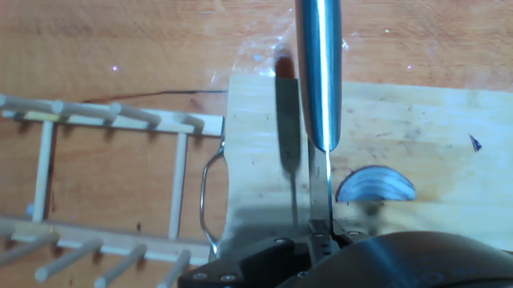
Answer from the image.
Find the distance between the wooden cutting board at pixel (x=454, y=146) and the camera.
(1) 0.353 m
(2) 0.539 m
(1) 0.353 m
